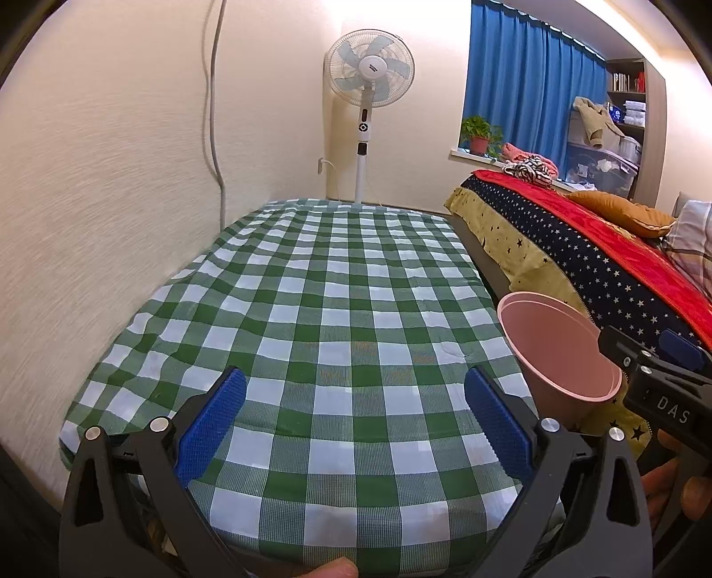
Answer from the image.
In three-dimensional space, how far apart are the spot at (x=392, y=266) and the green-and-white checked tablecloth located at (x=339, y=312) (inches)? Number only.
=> 6
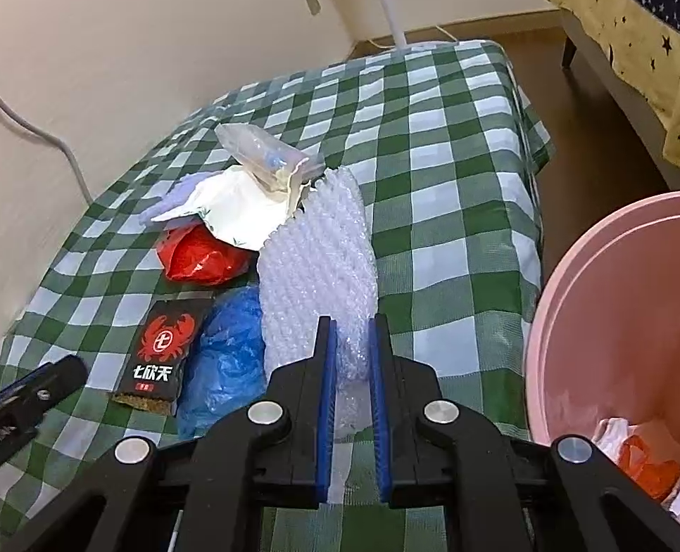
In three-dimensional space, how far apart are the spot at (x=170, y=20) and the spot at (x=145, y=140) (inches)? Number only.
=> 9
